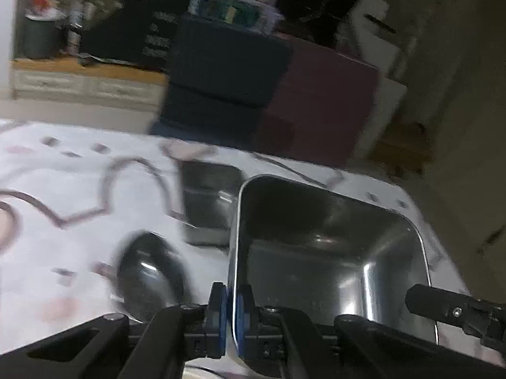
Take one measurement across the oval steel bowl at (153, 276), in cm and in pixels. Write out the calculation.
Actual size ≈ 7.7 cm
Opposite edges: (115, 289), (180, 263)
Size in the image = √((180 − 115)² + (289 − 263)²) = 70 px
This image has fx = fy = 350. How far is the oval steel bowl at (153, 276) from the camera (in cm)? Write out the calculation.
Depth = focal length × actual size / size in the image = 350 × 7.7 / 70 = 38.5 cm
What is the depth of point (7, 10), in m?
1.435
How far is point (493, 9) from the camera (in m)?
1.997
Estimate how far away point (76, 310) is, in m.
0.339
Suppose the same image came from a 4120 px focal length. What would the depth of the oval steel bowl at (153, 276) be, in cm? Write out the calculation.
Depth = focal length × actual size / size in the image = 4120 × 7.7 / 70 = 453.2 cm
